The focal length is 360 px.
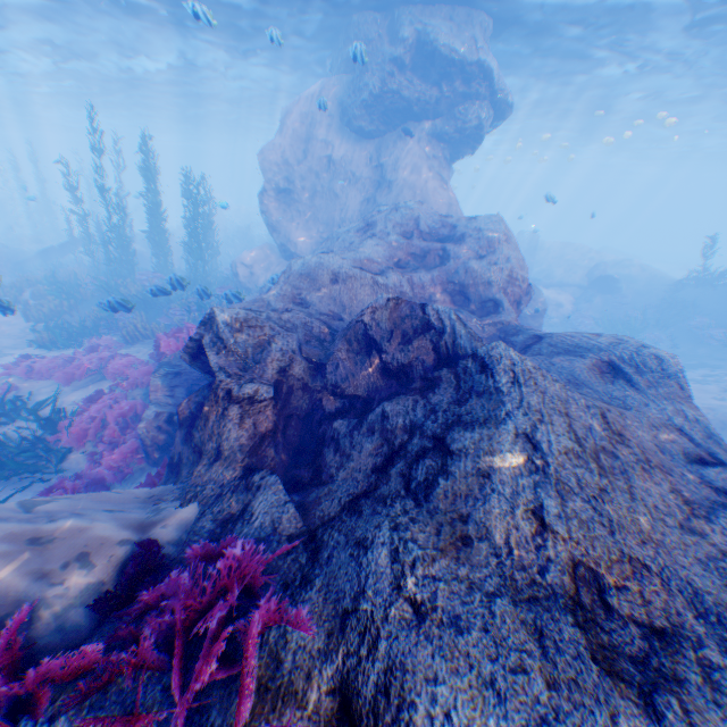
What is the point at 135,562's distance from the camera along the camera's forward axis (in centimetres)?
293

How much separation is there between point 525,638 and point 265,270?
59.0 feet

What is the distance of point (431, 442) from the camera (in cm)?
391

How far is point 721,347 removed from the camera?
18.2 m

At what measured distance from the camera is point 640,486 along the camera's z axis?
3471 millimetres

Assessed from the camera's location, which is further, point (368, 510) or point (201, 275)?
point (201, 275)

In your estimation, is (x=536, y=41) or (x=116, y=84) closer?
(x=536, y=41)

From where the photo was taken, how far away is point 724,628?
8.20ft

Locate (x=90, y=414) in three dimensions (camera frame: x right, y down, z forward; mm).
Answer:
(-6517, 1206, 8672)

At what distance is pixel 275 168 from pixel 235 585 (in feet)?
59.6

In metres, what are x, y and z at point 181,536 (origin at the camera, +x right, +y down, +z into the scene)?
(-1.76, 1.68, 3.52)

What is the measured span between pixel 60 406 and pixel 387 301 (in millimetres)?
9783

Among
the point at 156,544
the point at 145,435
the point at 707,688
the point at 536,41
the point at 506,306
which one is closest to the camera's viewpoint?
the point at 707,688

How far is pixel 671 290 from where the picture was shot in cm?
2283

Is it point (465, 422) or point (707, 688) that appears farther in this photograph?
point (465, 422)

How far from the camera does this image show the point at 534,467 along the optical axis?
3.25 meters

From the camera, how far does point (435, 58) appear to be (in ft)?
46.8

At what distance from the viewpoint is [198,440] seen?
4961 millimetres

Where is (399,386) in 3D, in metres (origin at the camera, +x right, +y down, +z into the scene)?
(0.52, 0.34, 5.30)

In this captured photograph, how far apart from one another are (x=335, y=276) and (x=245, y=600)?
691cm

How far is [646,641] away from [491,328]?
23.2 feet

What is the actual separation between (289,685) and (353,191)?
698 inches

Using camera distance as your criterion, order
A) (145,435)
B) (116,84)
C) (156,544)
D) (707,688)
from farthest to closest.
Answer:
(116,84), (145,435), (156,544), (707,688)
